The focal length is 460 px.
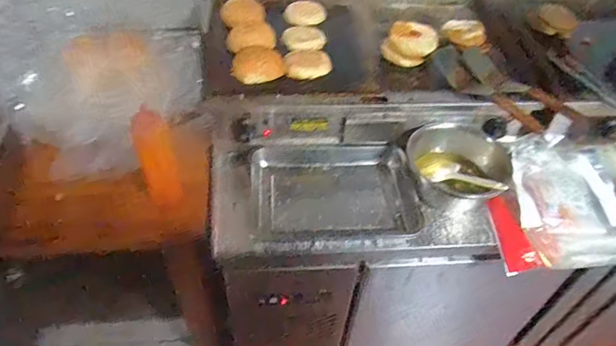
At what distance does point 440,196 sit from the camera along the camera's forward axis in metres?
0.972

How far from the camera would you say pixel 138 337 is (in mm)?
1583

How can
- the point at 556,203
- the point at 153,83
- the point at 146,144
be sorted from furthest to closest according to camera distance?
the point at 153,83 > the point at 556,203 > the point at 146,144

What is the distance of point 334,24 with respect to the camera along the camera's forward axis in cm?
125.7

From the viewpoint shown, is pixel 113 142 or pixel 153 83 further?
pixel 153 83

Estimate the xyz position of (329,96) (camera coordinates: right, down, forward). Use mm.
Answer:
(45, -163, 985)

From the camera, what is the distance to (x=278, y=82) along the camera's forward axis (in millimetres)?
1012

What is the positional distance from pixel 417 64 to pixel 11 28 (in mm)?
1019

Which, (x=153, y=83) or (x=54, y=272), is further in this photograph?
(x=54, y=272)

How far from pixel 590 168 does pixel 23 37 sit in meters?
1.417

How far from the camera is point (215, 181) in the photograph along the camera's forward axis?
1026mm

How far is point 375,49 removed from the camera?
104.3 centimetres

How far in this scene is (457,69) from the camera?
1027 mm

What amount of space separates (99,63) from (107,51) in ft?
0.174

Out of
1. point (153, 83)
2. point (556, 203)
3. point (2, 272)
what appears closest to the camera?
point (556, 203)

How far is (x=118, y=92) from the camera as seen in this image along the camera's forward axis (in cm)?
114.7

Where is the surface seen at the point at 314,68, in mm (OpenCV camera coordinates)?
(15, -233, 1029)

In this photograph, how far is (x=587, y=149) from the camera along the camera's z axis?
1077 mm

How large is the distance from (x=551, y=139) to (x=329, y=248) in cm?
55.9

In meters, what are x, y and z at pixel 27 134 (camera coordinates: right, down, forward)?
(-0.611, -0.084, 1.008)

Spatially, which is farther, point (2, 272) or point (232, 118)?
point (2, 272)

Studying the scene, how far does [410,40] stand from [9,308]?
1.499 metres

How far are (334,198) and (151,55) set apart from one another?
0.664 meters
